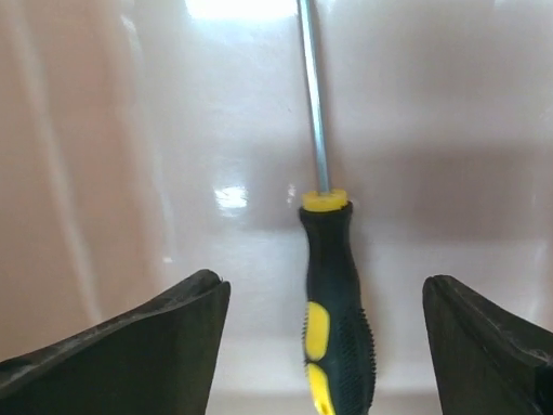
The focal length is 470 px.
In this image, the depth of pixel [503, 347] is roughly eight centimetres.
Looking through the camera, pixel [479, 191] is about sixteen centimetres away.
Pixel [371, 340] sits eighteen centimetres from the camera.
The distance between the lens and pixel [222, 315] is fifteen centimetres.
